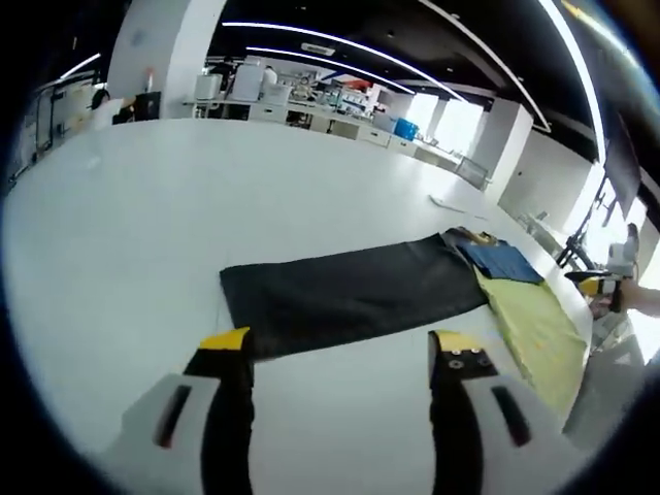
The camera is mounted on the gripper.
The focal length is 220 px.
estimated depth of the long dark sleeve at <351, 294> = 208mm.
farthest of point <158, 298> and the white table at <155, 206> = The white table at <155, 206>.
deeper object, point <212, 97> vs point <446, 98> = Point <446, 98>.
point <293, 417> distance from viewpoint = 104mm.
true distance point <212, 97> to the long dark sleeve at <351, 294> = 2438mm.
point <274, 200>-to-point <472, 158> depth gap = 3504mm.
point <210, 211> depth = 248mm.
distance from point <210, 211> to the white table at <155, 206> = 94mm.
